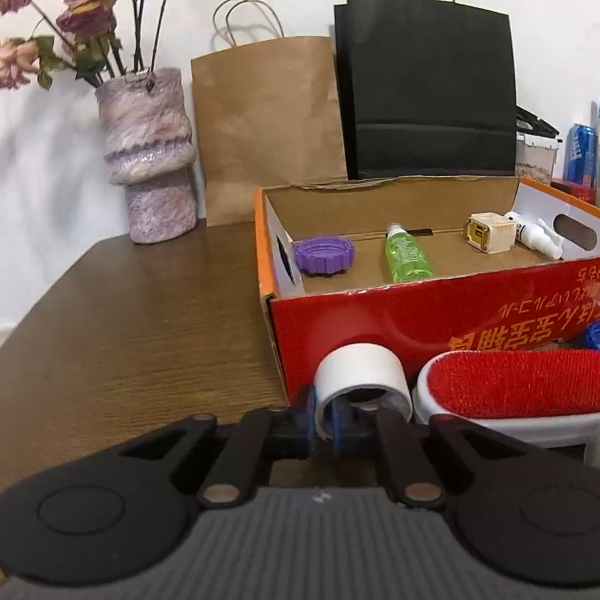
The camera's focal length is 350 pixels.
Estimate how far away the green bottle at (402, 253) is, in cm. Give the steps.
Actual span: about 3.0 cm
Opposite edges: (386, 258), (421, 248)
Span in the image = sqrt((421 - 386)^2 + (258 - 248)^2) = 36 px
Distance from the camera = focal length * actual span / span in the image = 350 * 3.0 / 36 = 29.2 cm
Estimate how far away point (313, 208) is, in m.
0.353
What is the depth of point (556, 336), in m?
0.196
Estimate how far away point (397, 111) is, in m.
0.393
